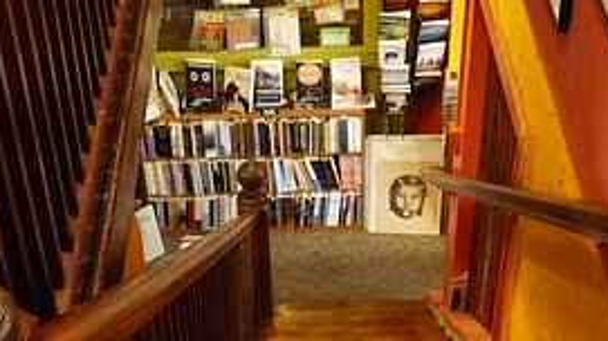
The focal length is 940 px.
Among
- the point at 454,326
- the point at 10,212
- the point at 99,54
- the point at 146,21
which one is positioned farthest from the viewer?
the point at 454,326

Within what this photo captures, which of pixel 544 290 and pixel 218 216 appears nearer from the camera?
pixel 544 290

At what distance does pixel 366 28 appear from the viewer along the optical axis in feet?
20.7

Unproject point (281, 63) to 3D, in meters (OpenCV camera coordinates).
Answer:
(-0.15, -0.72, 6.38)

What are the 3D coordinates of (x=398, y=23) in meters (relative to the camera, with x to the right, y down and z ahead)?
(0.63, -0.97, 6.22)

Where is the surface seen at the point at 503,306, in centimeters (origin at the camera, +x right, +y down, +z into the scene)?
(85, 58, 397)

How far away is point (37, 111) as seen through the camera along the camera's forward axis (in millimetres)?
1749

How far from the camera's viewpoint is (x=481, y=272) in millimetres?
4694

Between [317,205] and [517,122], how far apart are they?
137 inches

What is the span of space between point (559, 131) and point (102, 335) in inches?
82.6

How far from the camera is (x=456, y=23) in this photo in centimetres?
604

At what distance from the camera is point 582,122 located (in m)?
2.65

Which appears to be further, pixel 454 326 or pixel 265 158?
pixel 265 158

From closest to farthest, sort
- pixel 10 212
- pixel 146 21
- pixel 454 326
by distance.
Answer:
pixel 10 212
pixel 146 21
pixel 454 326

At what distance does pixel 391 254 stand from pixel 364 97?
1161mm

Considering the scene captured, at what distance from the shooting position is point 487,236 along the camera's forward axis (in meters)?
4.49

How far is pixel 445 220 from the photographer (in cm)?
676

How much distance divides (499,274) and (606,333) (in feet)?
4.99

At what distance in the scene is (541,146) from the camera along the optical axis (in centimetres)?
328

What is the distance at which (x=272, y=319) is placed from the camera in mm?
5031

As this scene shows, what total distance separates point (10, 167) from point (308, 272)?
16.8 feet

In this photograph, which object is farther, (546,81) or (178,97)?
(178,97)

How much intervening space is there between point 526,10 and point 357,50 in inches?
118
